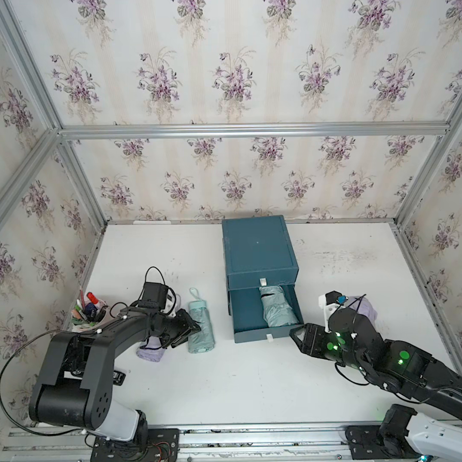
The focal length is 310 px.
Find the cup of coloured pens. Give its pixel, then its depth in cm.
(87, 306), 87.9 cm
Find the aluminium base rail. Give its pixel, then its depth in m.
(307, 448), 0.747 m
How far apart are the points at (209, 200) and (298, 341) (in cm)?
67.8
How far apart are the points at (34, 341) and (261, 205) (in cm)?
91.6
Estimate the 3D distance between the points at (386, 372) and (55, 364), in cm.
91.4
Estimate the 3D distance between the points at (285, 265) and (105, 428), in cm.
52.0
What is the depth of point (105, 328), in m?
0.547
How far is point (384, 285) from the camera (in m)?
1.051
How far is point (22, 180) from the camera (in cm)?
77.7
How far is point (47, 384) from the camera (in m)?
0.448
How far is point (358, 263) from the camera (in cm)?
111.7
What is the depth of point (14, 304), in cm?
80.3
